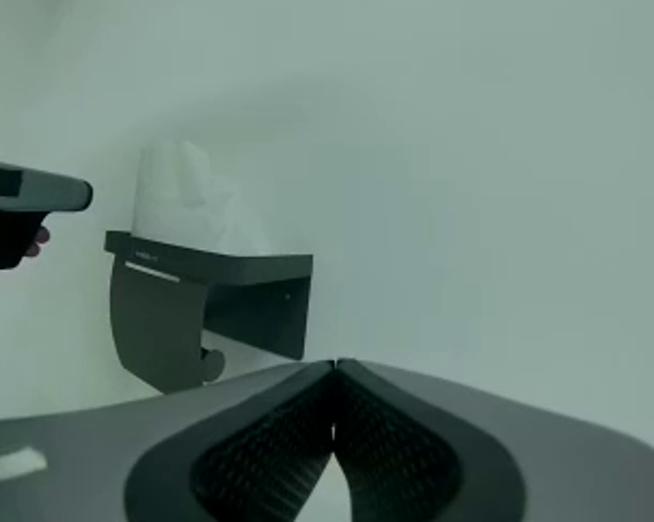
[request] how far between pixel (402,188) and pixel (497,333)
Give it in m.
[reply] About 0.149 m
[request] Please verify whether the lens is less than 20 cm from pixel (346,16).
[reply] No
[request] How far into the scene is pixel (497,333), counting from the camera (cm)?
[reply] About 25.1 cm
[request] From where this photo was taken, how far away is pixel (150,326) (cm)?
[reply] About 28.4 cm
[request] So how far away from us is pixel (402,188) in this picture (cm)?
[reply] About 28.3 cm
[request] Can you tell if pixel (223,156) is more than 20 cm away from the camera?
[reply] Yes
